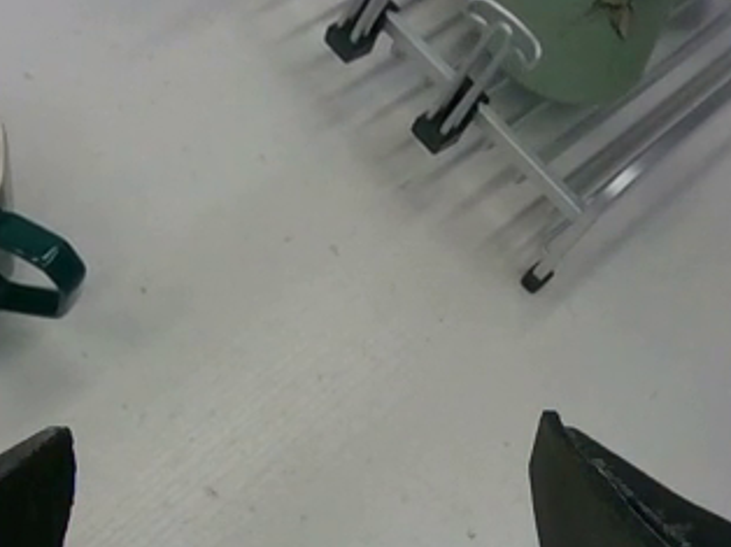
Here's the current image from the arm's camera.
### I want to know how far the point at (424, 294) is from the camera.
The camera is separated from the point at (424, 294) by 0.483 meters.

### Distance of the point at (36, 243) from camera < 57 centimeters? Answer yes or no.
Yes

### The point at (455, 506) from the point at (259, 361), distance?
From the point at (455, 506) to the point at (259, 361) it is 0.118 meters.

